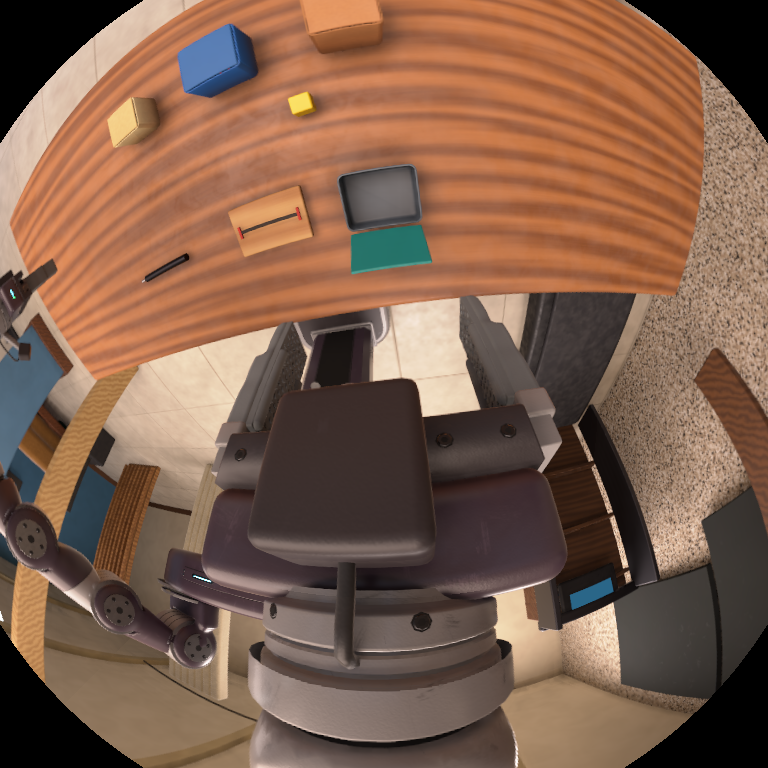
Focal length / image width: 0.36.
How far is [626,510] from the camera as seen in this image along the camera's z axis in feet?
3.706

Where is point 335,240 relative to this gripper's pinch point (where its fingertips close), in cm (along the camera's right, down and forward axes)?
(-7.5, -20.0, 24.3)

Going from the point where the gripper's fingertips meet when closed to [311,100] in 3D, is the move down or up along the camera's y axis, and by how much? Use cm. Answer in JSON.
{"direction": "up", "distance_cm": 34.5}

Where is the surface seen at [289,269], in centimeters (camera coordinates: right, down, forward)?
(-16.5, -20.0, 42.9)

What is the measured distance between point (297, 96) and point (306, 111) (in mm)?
28

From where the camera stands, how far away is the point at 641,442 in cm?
140.2

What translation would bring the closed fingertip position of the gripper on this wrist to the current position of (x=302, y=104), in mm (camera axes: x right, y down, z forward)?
(-105, -338, 59)

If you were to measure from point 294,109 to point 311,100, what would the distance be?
0.026 meters

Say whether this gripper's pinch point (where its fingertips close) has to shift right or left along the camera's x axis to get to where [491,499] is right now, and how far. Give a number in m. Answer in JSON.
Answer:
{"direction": "right", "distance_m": 0.028}

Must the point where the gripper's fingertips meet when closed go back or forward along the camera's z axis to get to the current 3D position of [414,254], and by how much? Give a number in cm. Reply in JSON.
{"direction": "forward", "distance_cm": 16.6}

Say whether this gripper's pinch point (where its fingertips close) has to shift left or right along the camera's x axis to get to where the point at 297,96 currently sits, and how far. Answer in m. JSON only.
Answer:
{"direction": "left", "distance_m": 0.111}

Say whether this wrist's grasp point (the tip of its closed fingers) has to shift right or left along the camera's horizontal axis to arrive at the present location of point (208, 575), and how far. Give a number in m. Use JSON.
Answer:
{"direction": "left", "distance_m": 0.043}

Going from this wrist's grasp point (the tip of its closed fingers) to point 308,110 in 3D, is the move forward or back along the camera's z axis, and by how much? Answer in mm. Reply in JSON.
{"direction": "forward", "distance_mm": 71}

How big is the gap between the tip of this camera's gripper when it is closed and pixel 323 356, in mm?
861

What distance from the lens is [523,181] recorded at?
0.313 meters

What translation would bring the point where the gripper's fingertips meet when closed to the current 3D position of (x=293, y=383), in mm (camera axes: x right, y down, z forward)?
(-45, 33, -12)

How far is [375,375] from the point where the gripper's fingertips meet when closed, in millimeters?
1486

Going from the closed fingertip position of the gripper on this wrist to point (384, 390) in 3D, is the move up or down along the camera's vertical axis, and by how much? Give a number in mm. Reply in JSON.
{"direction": "down", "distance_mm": 34}

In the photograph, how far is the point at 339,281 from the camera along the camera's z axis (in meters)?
0.452

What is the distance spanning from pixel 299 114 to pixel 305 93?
1.38 inches
